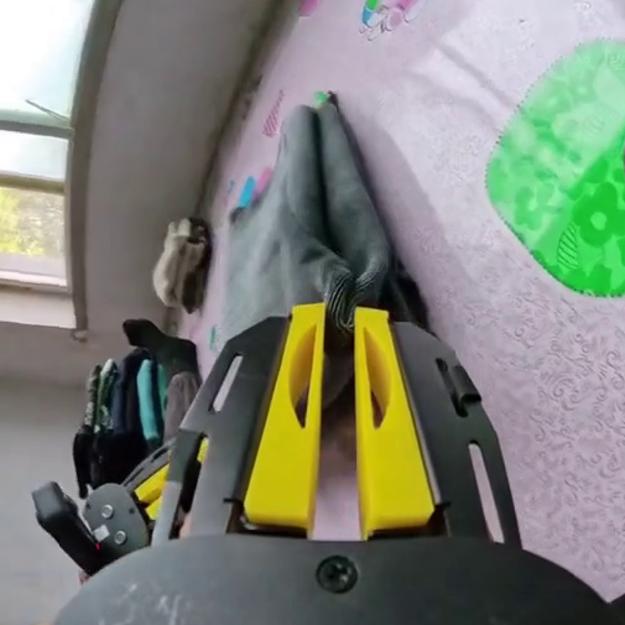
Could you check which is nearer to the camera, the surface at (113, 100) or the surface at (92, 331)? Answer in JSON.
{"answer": "surface at (113, 100)"}
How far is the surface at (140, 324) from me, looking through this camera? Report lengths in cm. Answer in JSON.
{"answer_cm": 99.7}
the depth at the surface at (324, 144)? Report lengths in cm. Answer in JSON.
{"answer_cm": 30.4}
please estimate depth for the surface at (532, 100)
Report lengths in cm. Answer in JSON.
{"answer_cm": 16.7}
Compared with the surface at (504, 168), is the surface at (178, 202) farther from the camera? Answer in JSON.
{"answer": true}
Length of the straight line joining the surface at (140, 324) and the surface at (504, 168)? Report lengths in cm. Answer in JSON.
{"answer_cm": 104.5}
